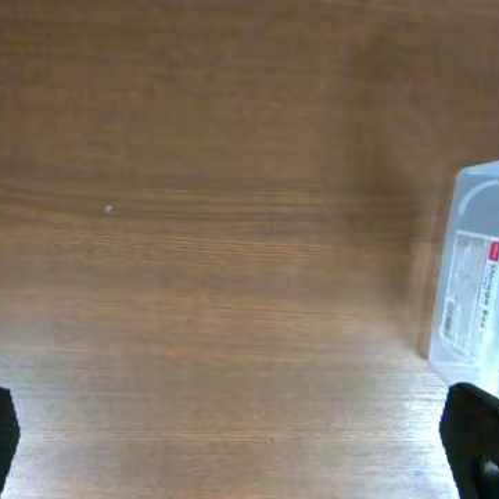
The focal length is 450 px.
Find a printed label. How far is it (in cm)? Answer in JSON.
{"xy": [470, 297], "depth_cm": 29.6}
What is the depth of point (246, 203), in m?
0.346
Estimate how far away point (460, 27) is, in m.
0.333
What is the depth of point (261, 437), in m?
0.373
